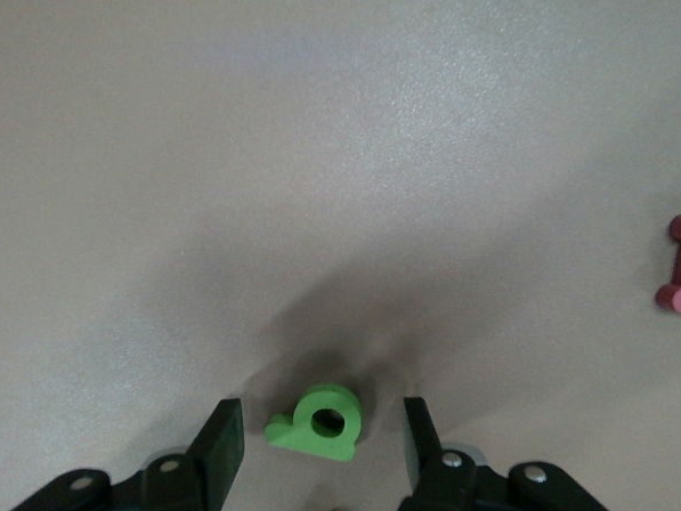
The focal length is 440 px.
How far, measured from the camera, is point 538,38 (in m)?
0.14

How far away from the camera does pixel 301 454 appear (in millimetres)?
159

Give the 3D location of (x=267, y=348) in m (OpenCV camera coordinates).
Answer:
(-0.026, 0.033, 0.156)

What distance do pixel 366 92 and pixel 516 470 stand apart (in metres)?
0.12

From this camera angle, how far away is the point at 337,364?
155 millimetres

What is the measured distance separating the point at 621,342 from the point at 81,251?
18.9 centimetres

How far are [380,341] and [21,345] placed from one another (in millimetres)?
131

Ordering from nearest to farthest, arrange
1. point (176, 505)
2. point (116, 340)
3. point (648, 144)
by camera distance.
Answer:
point (176, 505) < point (648, 144) < point (116, 340)

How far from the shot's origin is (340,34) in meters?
0.14

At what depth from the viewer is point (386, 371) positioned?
0.503ft

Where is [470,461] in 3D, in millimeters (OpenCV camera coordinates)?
(33, 53, 111)

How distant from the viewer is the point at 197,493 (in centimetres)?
10.0

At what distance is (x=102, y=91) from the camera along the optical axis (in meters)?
0.15

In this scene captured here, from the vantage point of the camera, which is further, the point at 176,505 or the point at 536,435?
the point at 536,435

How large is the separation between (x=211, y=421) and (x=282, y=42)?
123 millimetres

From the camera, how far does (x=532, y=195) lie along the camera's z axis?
14.3 cm

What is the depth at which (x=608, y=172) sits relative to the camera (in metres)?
0.14

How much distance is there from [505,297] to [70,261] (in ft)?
0.50

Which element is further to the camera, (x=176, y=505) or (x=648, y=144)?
(x=648, y=144)

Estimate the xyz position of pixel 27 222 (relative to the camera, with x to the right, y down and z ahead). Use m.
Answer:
(-0.110, -0.011, 0.157)

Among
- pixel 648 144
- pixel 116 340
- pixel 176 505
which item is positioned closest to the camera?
pixel 176 505

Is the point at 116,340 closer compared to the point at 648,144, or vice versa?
the point at 648,144
